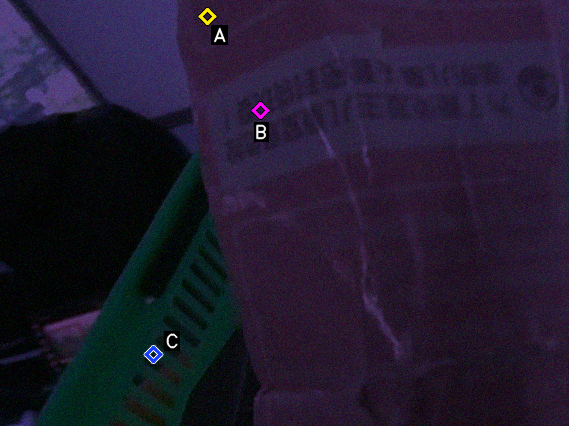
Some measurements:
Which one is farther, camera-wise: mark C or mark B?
mark C
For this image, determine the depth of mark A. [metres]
0.07
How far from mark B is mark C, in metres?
0.29
